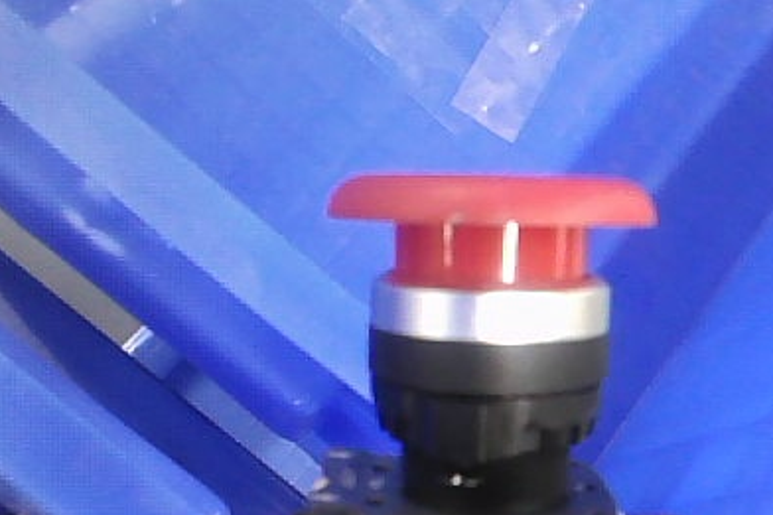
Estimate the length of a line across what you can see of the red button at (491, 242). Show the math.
True span ≈ 1.2 cm
Opposite edges: (491, 287), (493, 177)
Apparent span = sqrt((493 - 491)^2 + (287 - 177)^2) = 110 px
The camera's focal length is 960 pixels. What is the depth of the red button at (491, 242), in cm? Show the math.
Distance = focal length * true span / apparent span = 960 * 1.2 / 110 = 10.5 cm
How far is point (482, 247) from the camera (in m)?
0.104
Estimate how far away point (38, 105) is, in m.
0.180
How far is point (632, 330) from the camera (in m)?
0.388
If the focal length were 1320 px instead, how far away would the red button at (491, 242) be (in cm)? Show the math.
Distance = focal length * true span / apparent span = 1320 * 1.2 / 110 = 14.4 cm
